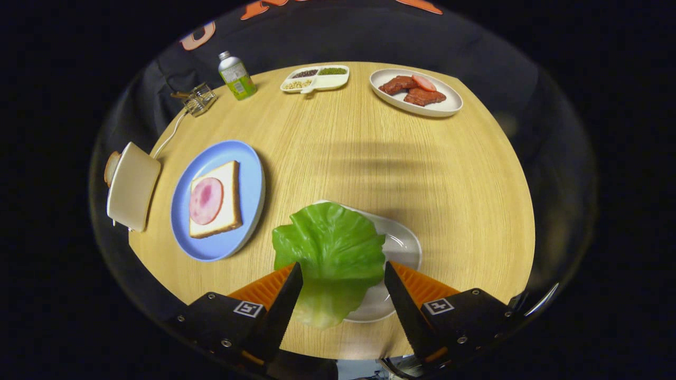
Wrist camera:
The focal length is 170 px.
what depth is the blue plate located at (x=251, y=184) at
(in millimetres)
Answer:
218 millimetres, roughly.
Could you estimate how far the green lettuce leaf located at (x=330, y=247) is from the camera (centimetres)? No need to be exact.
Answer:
Roughly 15 centimetres.
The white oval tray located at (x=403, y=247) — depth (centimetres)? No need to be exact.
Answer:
18 centimetres or so.
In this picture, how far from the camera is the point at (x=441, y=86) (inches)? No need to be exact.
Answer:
Approximately 11 inches.
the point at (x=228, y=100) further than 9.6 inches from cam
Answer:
yes
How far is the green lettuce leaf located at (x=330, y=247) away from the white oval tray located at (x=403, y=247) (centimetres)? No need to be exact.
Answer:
Approximately 9 centimetres.
